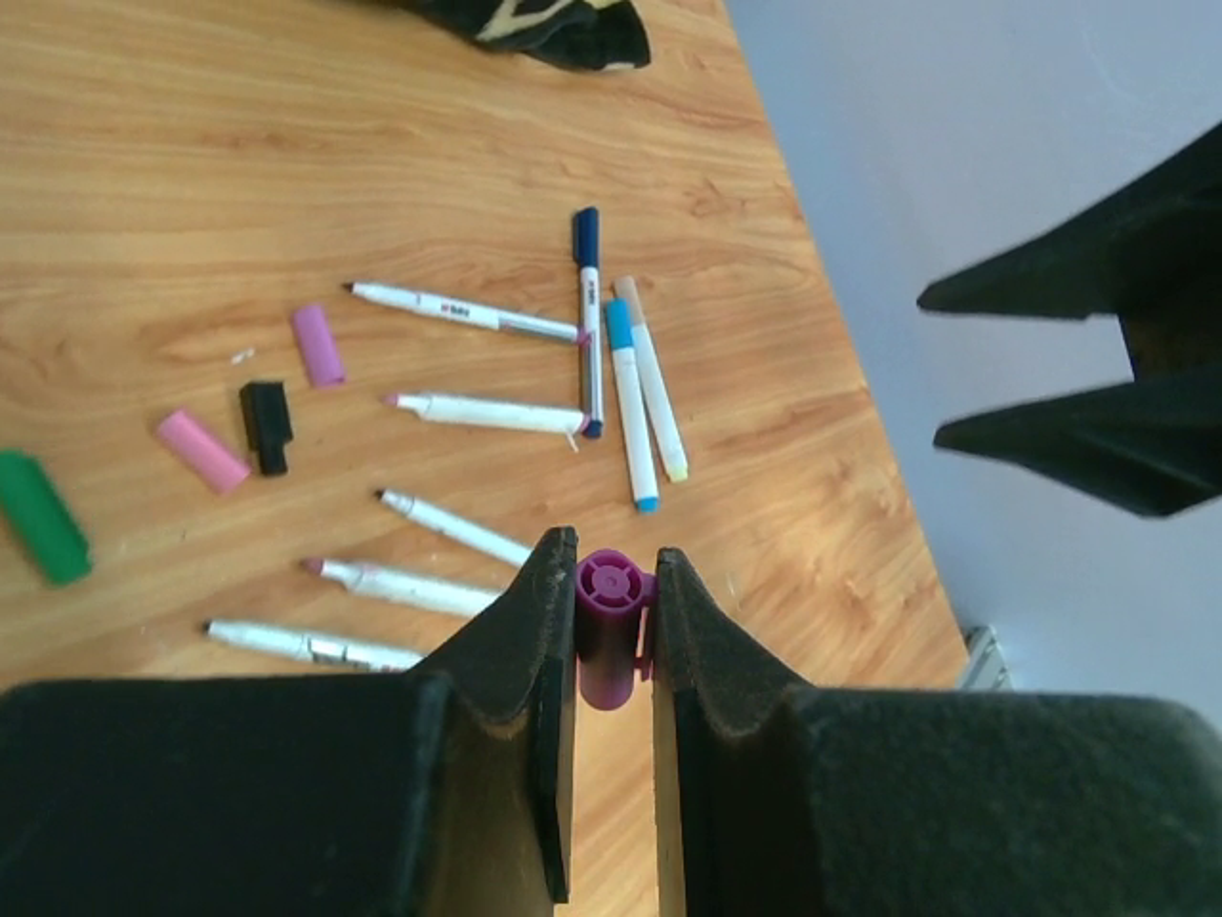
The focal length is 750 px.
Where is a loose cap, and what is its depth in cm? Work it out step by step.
Position in the image: (201, 449)
Edges: (164, 418), (240, 485)
Span in pixels = √((240 − 164)² + (485 − 418)²) = 101 px
Real span ≈ 3.2 cm
Depth = focal length × real span ÷ span in pixels = 750 × 3.2 ÷ 101 = 23.8 cm
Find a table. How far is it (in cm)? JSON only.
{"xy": [230, 153], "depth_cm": 29.0}
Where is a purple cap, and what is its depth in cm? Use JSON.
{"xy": [608, 621], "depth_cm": 12.2}
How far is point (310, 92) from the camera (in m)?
0.325
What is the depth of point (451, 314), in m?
0.338
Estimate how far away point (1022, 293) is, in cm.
25.2
